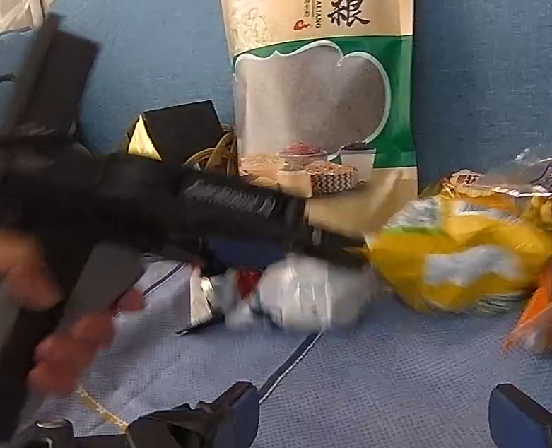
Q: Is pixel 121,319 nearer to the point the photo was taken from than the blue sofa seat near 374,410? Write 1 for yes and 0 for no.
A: 0
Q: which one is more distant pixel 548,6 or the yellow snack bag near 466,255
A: Looks like pixel 548,6.
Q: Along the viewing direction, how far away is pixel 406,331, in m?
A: About 0.27 meters from the camera.
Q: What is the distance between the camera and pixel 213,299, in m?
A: I'd say 0.32 meters.
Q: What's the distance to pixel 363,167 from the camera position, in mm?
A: Pixel 363,167 sits about 352 millimeters away.
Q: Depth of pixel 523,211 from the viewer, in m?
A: About 0.25 meters from the camera.
